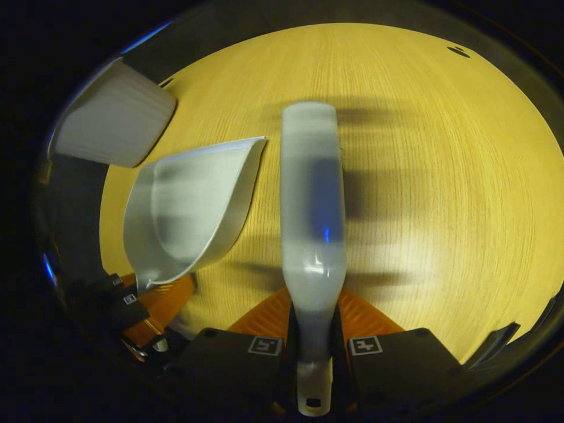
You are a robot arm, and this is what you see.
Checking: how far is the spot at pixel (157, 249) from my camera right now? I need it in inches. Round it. 8in or so.
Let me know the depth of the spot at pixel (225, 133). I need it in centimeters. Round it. Somewhere near 19cm.
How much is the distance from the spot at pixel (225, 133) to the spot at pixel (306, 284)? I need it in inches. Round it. Estimated: 7in.
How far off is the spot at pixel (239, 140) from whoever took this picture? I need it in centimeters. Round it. The camera is 18cm from the spot at pixel (239, 140).
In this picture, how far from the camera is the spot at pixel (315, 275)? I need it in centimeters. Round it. I'd say 9cm.
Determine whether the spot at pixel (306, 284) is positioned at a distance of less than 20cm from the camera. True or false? True
